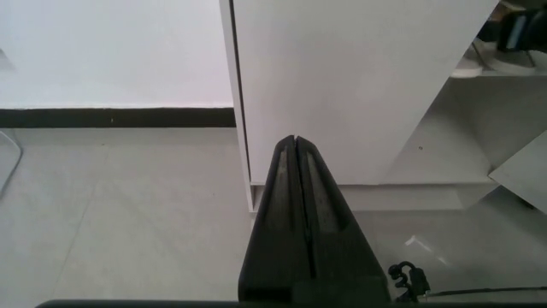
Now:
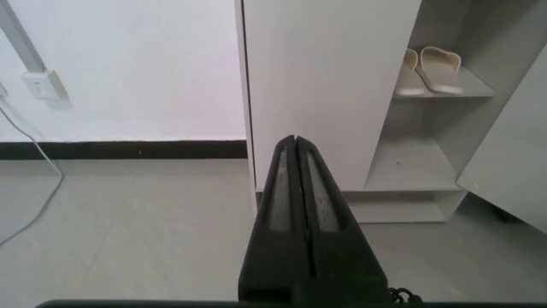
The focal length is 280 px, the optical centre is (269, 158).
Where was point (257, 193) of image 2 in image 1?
[253, 186]
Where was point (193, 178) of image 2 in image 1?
[176, 153]
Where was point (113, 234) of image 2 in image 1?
[85, 224]
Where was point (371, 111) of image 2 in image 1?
[408, 103]
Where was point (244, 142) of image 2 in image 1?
[236, 111]
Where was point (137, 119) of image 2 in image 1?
[101, 82]
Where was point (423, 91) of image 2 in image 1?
[479, 71]
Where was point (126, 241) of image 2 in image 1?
[101, 233]
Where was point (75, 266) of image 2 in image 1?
[44, 263]
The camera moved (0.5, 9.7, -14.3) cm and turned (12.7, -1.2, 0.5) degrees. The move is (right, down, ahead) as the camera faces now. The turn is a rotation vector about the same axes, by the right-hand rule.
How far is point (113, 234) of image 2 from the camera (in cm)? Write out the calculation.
In image 1: (85, 224)
Lens distortion: small
With the camera's turn undone = (85, 224) rotated by (-12.7, 1.2, -0.5) degrees = (80, 295)
Parallax in y = 295 - 234 = 61 px
Pixels from centre = 295 - 158 = 137 px
Depth = (focal length · move down - pixels from centre · move ahead) / parallax = (280 · 9.7 - 137 · (-14.3)) / 61 = (2716 - (-1959.1)) / 61 = 4675.1 / 61 = 76.6 cm
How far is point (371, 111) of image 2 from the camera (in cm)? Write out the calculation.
In image 1: (408, 103)
Lens distortion: small
With the camera's turn undone = (408, 103) rotated by (-12.7, 1.2, -0.5) degrees = (412, 164)
Parallax in y = 164 - 111 = 53 px
Pixels from centre = 164 - 158 = 6 px
Depth = (focal length · move down - pixels from centre · move ahead) / parallax = (280 · 9.7 - 6 · (-14.3)) / 53 = (2716 - (-85.8)) / 53 = 2801.8 / 53 = 52.9 cm
